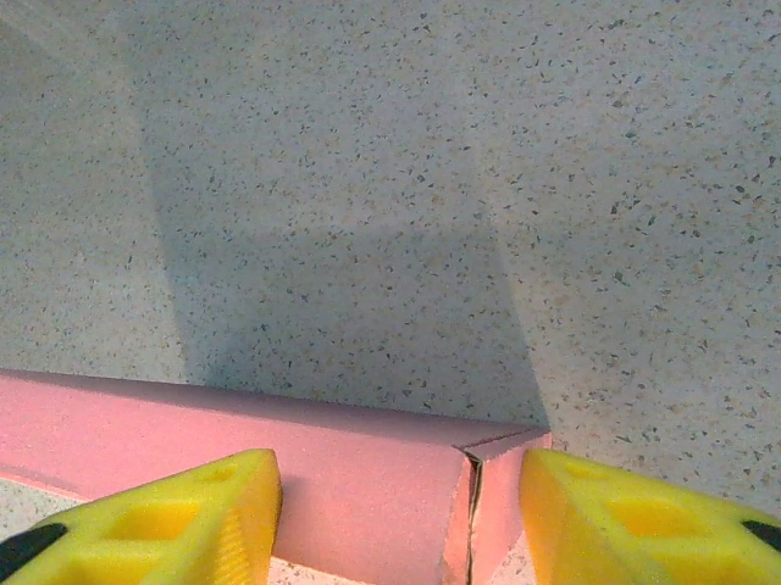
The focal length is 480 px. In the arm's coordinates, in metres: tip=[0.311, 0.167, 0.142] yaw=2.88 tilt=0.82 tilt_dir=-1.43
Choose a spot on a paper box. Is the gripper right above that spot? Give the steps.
Paper box: pixel (354, 469)
Spot straight below the gripper: (399, 474)
Gap right in the image: about -0.007 m
Gap up in the image: about 0.001 m
Image right, in the arm's axes = (cos(yaw), sin(yaw)) = (cos(2.88), sin(2.88)) = (-0.966, 0.259)
Image up, in the arm's axes = (-sin(yaw), cos(yaw)) = (-0.259, -0.966)
Move = gap right * image right + gap up * image up = -0.007 * (-0.966, 0.259) + 0.001 * (-0.259, -0.966) = (0.007, -0.003) m
Target = tip + move = (0.311, 0.167) + (0.007, -0.003) = (0.318, 0.164) m
Distance to move = sqrt(0.007^2 + (-0.003)^2) = 0.008 m
Lined up (within 0.02 m)? 0.008 < 0.02, so yes
